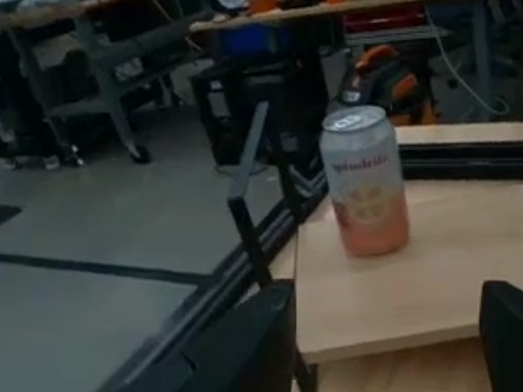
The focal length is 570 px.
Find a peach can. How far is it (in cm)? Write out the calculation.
Location: (363, 180)
Endpoints: (352, 106), (377, 255)
Span in the image = sqrt((377 - 352)**2 + (255 - 106)**2) = 151 px
True span ~ 13.4 cm
Depth = focal length * true span / span in the image = 570 * 13.4 / 151 = 50.6 cm
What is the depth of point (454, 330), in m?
0.41
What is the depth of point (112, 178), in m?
3.55
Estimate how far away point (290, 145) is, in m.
3.16
